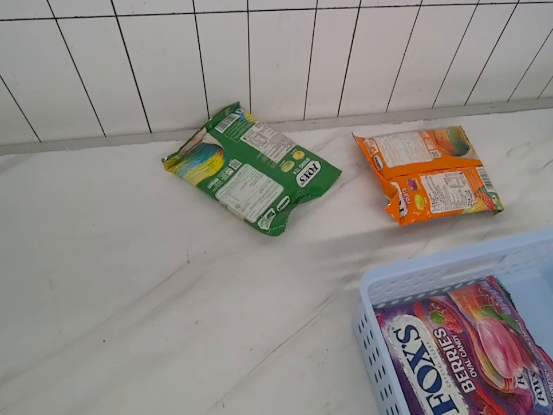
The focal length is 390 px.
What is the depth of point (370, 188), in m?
0.489
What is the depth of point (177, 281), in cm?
39.9
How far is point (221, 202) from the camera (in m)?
0.434
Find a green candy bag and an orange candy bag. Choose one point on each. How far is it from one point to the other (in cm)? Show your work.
Green candy bag: pixel (241, 161), depth ≈ 46.0 cm
Orange candy bag: pixel (428, 168), depth ≈ 47.3 cm
Offset across the image ≈ 22.7 cm
Depth offset = 47.3 - 46.0 = 1.3 cm
Distance = √(offset across the image² + depth offset²) = √(22.7² + 1.3²) = 22.7 cm
